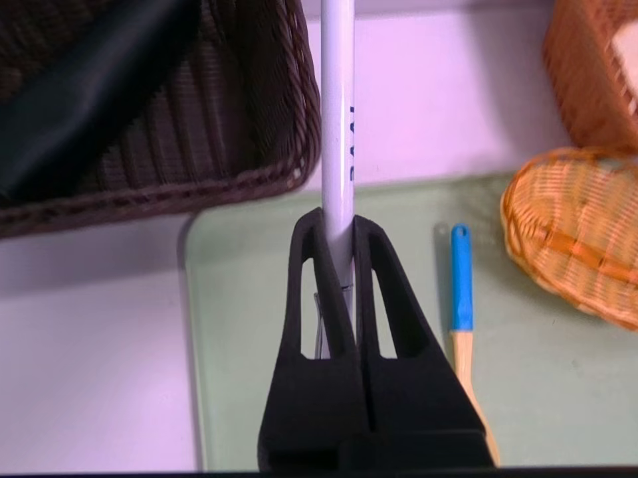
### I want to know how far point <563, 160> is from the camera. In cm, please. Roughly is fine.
Roughly 35 cm.

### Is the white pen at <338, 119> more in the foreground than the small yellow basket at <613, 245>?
yes

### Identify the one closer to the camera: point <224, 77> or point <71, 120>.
Should be point <71, 120>.

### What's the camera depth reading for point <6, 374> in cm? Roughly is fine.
29 cm, roughly.

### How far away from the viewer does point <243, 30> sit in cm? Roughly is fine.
Maybe 33 cm.

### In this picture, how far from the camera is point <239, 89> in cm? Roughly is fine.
35 cm.

